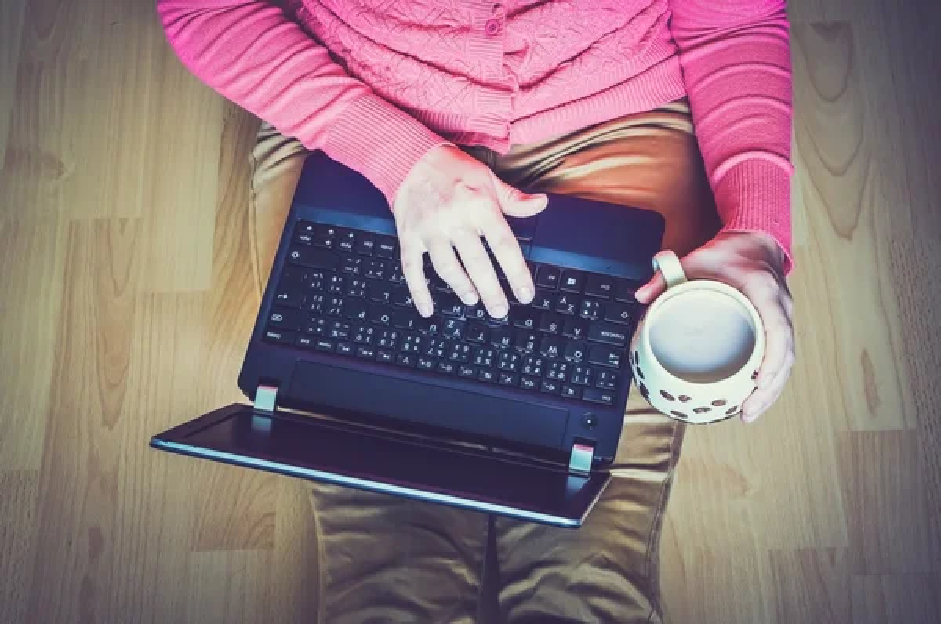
> width of the white polka dot mug?
Approximately 112 mm.
> Need to know how long the laptop keyboard is before moving on.
Approximately 251 mm.
> What size is the black laptop lid along its longest edge?
Approximately 300 mm.
